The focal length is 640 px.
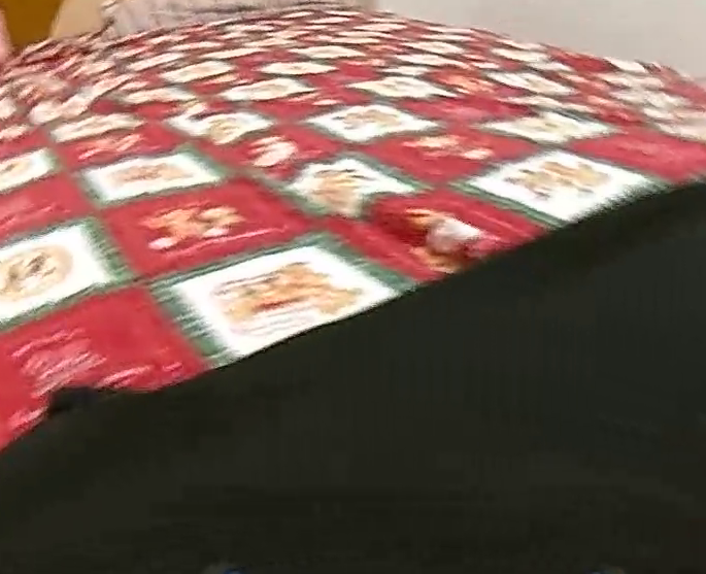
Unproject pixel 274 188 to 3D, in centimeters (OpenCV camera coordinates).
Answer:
(-4.7, -6.1, 37.8)

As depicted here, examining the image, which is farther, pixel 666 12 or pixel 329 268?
pixel 666 12

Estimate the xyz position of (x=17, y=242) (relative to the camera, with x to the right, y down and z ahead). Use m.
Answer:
(-0.193, -0.033, 0.329)

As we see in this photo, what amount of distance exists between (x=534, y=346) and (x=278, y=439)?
87mm

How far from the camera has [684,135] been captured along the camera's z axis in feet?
1.368

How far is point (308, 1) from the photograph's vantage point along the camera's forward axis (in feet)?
5.019

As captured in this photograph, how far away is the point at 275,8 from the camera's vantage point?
148.9 centimetres

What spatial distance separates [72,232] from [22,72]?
0.931m

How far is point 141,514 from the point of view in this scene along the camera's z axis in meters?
0.149

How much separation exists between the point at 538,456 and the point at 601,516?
0.083ft

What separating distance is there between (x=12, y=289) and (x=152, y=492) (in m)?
0.185

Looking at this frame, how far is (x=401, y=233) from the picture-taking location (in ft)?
1.036

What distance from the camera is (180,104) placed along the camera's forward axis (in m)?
0.612

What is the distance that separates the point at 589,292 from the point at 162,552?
0.168m

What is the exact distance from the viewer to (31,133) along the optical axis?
562mm

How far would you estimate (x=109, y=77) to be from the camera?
81.7cm

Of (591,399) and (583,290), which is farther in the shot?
(583,290)

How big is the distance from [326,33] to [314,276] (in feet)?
3.078

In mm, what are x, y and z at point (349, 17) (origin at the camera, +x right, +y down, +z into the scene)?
(-18, -635, 1380)

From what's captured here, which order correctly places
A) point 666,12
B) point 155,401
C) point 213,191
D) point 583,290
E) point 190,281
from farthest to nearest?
1. point 666,12
2. point 213,191
3. point 190,281
4. point 583,290
5. point 155,401

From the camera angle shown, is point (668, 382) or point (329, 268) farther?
point (329, 268)

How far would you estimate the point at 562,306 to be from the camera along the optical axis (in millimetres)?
214

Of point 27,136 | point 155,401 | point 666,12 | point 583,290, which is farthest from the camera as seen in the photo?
point 666,12
